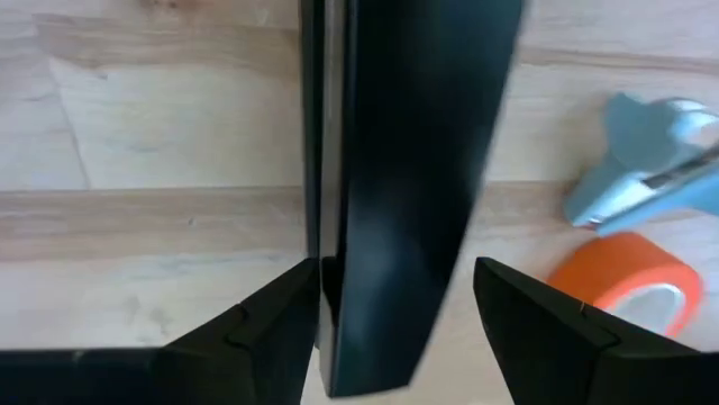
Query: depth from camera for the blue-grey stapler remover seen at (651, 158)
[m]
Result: I'd estimate 0.114 m.
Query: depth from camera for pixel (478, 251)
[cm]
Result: Maybe 14.8 cm.
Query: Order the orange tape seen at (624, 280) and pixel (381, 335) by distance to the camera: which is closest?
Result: Pixel (381, 335) is closer to the camera.
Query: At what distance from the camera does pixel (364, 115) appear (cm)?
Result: The camera is 6.4 cm from pixel (364, 115).
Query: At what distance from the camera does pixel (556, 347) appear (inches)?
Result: Approximately 2.7 in.
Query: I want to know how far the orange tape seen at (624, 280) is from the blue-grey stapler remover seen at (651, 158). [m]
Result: About 0.054 m apart.
